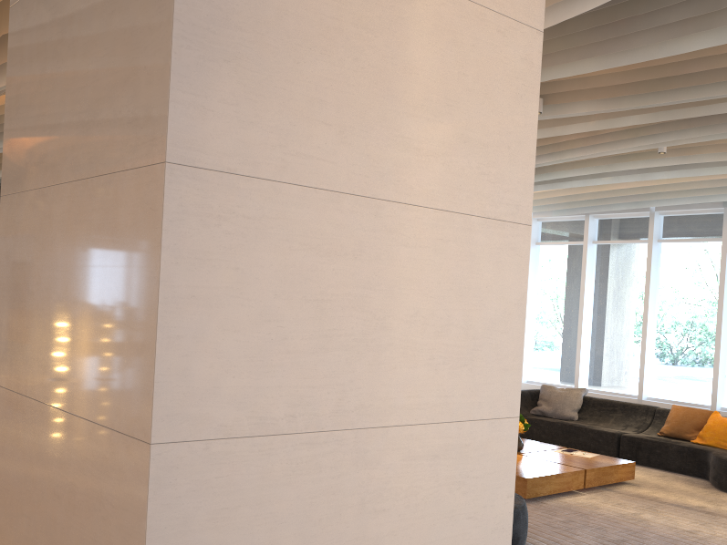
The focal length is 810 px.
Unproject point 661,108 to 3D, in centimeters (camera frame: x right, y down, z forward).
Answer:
(283, -155, 759)

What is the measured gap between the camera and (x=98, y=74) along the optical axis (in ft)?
7.14

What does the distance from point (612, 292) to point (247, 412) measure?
535 inches

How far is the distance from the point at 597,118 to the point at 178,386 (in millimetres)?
7116

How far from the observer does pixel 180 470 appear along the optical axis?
186 cm

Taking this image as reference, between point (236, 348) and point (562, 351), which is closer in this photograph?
point (236, 348)

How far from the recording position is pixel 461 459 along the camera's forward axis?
7.93ft

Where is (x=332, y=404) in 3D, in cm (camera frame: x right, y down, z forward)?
(-8, 35, 212)

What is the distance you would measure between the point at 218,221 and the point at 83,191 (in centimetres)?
51

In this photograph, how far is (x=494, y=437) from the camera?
2511 mm

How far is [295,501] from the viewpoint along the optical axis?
2048mm

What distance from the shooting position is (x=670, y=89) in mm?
6956

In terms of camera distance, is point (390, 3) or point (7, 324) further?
point (7, 324)

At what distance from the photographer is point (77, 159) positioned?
227cm

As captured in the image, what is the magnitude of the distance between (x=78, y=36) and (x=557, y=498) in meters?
5.69

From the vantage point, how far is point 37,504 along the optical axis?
2.37 meters

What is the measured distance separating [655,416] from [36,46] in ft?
26.8

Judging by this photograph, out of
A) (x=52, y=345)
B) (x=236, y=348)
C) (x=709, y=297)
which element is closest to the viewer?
(x=236, y=348)

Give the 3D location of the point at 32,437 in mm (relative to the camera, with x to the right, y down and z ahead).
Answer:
(-973, 490, 2438)

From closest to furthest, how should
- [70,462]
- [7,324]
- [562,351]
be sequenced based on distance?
[70,462] → [7,324] → [562,351]

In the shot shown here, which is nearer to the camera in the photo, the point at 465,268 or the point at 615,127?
the point at 465,268

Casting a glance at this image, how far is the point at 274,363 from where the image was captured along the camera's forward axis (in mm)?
2011

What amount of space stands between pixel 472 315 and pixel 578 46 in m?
4.52
